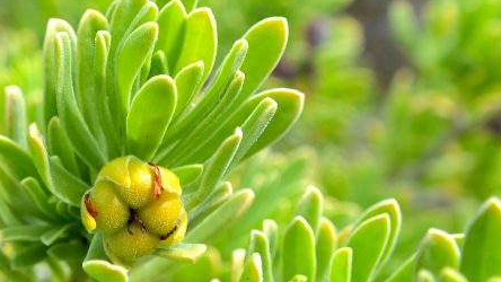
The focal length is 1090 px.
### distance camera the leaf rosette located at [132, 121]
It's 99 millimeters away.

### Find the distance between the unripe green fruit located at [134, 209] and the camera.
Looks like 100 millimeters.

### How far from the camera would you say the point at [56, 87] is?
That's 103 millimeters.

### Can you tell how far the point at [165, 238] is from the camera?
Estimated at 101 millimeters.

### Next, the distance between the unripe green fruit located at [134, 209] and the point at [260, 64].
Straight line: 18 millimeters.

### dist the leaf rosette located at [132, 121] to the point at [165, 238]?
About 11 millimeters.

